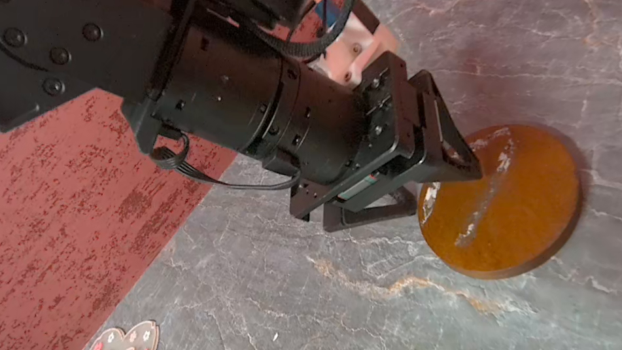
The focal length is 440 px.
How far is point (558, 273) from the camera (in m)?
0.262
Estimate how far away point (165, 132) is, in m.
0.207
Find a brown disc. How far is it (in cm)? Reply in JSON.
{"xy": [498, 224], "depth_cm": 28.8}
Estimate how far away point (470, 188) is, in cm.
31.3
